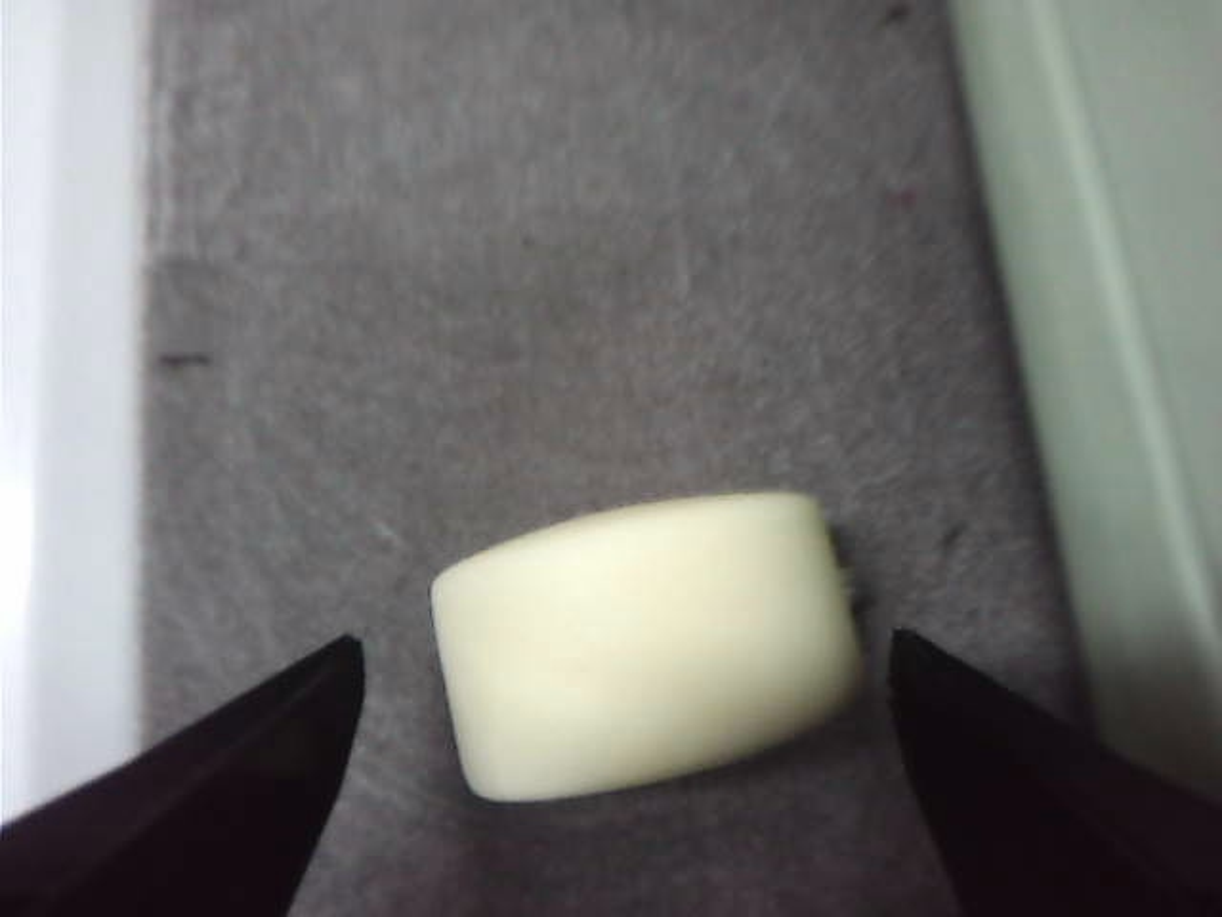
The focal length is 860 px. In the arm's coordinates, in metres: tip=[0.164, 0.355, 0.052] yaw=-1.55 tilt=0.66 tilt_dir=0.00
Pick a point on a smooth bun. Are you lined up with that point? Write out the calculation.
Smooth bun: pixel (648, 640)
Going straight down, the gripper lands at: (633, 662)
Error right in the picture ≈ 0.002 m
Error up in the picture ≈ 0.003 m
Picture right, in the arm's axes = (cos(yaw), sin(yaw)) = (cos(-1.55), sin(-1.55)) = (0.021, -1.000)
Picture up, in the arm's axes = (-sin(yaw), cos(yaw)) = (1.000, 0.021)
Move = error right · picture right + error up · picture up = 0.002 · (0.021, -1.000) + 0.003 · (1.000, 0.021) = (0.003, -0.002) m
Target = tip + move = (0.164, 0.355) + (0.003, -0.002) = (0.167, 0.353) m
Distance to move = √(0.003² + (-0.002)²) = 0.004 m
Lined up (within 0.02 m)? 0.004 < 0.02, so yes
